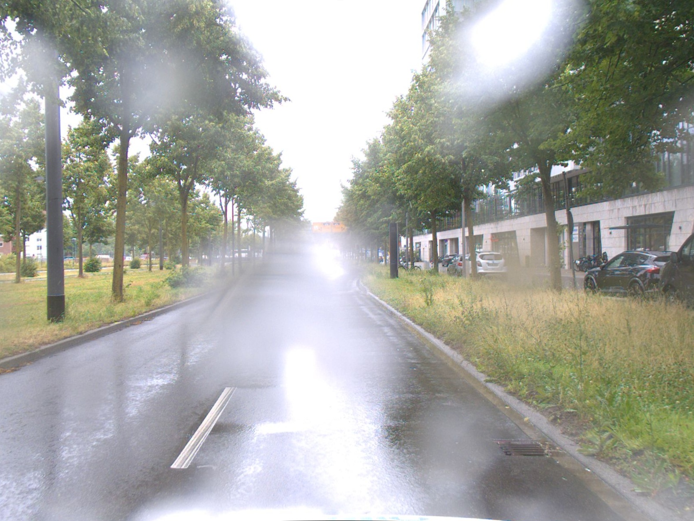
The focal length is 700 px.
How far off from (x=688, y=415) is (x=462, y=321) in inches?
236

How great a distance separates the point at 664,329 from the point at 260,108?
12128 millimetres

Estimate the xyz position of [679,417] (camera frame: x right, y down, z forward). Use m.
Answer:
(2.65, 1.20, 5.63)

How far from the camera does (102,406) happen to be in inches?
277

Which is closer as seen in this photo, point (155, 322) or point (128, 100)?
point (155, 322)

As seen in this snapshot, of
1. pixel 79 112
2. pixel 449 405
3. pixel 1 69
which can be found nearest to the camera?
pixel 449 405

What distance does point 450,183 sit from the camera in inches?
1179

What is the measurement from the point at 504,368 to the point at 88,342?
7.01m

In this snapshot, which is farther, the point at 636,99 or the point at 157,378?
the point at 636,99

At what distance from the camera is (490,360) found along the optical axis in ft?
30.1

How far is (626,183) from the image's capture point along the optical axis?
1226 cm

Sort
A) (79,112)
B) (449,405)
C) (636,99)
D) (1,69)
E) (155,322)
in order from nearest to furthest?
(449,405)
(636,99)
(1,69)
(155,322)
(79,112)

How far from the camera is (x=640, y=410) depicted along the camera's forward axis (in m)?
5.77

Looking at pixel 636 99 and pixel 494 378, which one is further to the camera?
pixel 636 99

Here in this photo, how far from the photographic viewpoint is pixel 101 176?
165ft

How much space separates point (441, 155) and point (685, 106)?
60.8ft

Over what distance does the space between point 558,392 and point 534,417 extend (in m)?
0.44

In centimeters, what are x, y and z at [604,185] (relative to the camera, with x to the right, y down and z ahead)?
(454, -125, 1237)

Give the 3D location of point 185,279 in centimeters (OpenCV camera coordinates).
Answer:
(-648, 72, 2798)

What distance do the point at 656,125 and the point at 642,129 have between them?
33 cm

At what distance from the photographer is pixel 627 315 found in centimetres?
1211

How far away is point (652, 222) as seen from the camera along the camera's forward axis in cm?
4204

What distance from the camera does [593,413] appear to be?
592 centimetres
